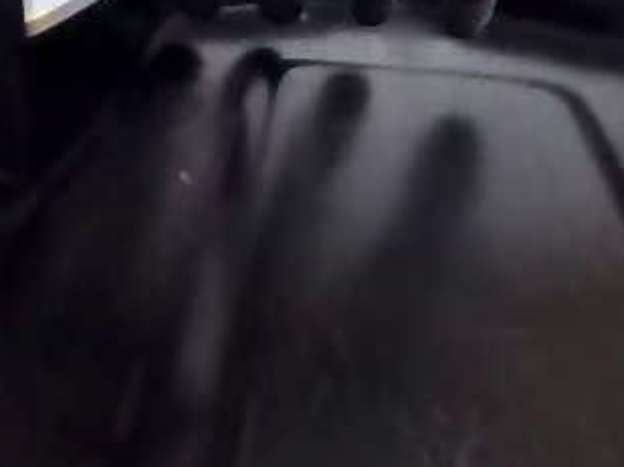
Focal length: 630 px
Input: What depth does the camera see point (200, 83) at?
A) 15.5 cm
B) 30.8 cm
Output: A)
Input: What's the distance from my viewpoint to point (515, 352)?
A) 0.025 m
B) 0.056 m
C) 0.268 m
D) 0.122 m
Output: D)
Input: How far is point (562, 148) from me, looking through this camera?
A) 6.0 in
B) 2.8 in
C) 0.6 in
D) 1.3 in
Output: A)
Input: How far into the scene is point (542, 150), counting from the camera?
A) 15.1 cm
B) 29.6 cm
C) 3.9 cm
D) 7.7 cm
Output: A)
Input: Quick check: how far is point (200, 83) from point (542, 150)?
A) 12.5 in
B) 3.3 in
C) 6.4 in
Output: B)
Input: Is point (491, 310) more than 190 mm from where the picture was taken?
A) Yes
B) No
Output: B)
